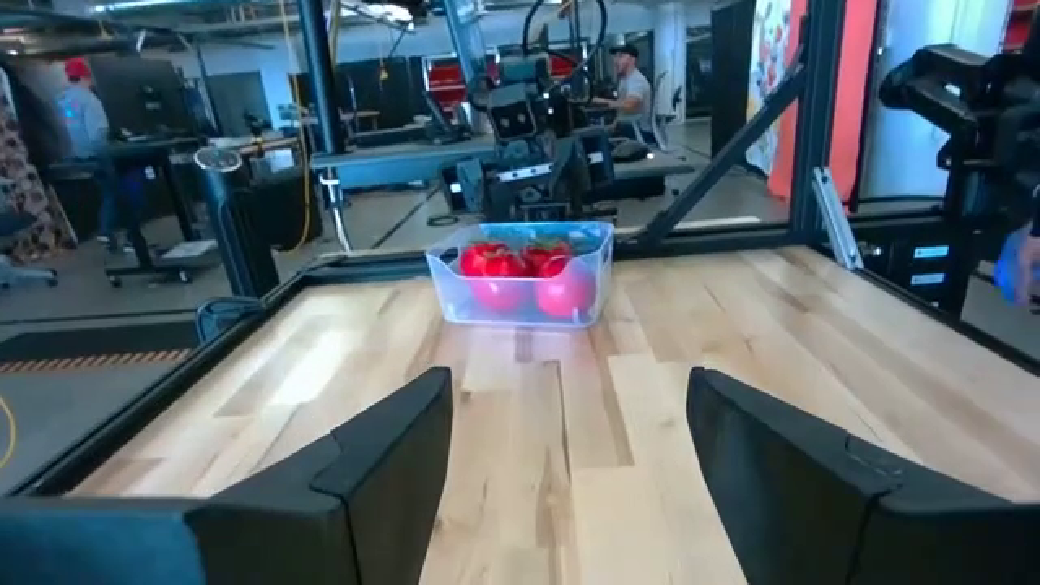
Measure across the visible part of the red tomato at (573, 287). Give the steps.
Physical size ≈ 6.2 cm
Edge pixels: (535, 287), (595, 287)
Size in the image = 595 - 535 = 60 px
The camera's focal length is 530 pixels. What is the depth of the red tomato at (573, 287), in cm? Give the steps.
Distance = focal length * physical size / size in the image = 530 * 6.2 / 60 = 54.8 cm
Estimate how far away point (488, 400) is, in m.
0.445
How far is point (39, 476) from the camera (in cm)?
37.4
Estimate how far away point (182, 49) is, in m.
4.453
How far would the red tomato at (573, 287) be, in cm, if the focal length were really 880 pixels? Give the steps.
Distance = focal length * physical size / size in the image = 880 * 6.2 / 60 = 90.9 cm
